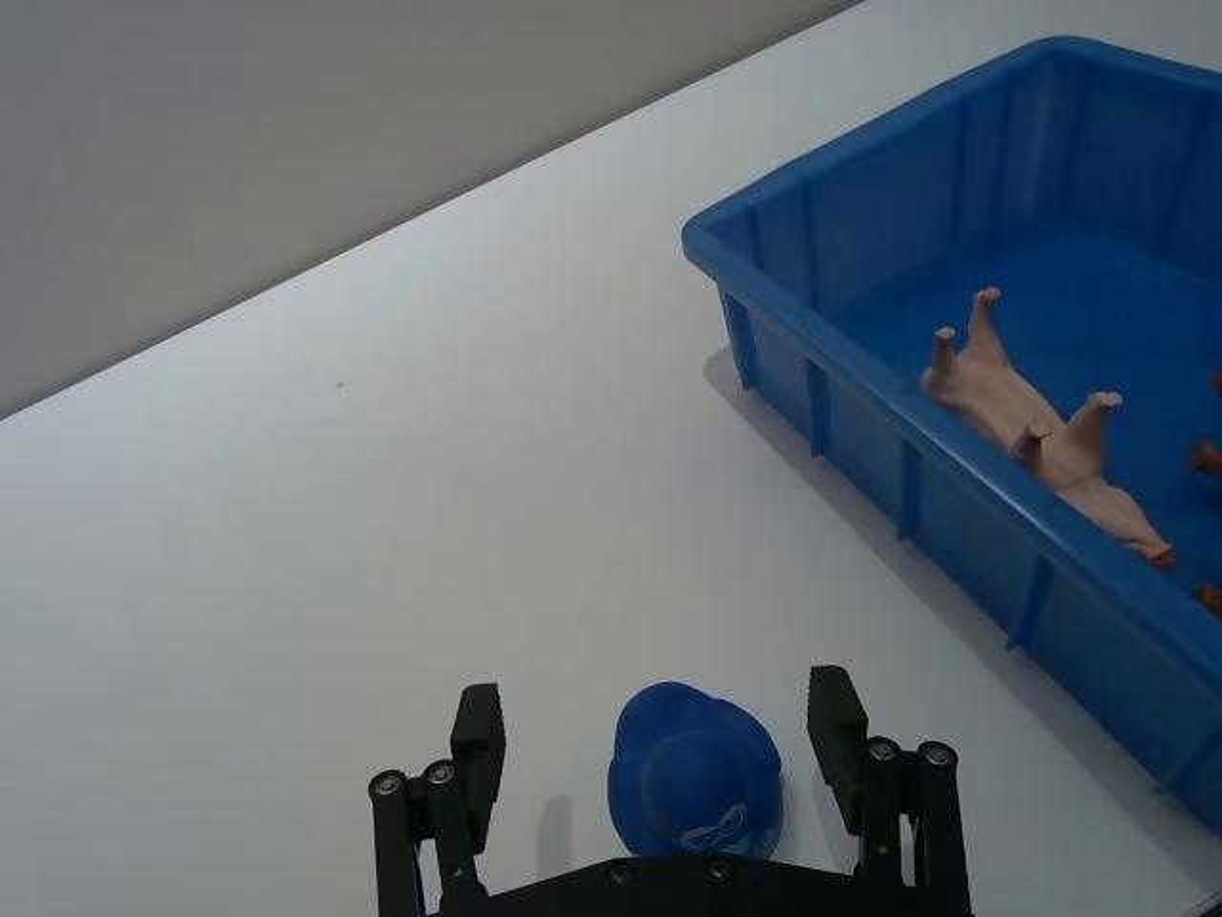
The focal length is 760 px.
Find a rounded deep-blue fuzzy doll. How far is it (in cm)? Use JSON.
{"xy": [697, 770], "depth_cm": 17.0}
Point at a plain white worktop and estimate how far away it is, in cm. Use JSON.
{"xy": [384, 537], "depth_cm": 30.8}
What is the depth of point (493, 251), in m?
0.438
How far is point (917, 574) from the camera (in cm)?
23.8
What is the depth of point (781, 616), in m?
0.241
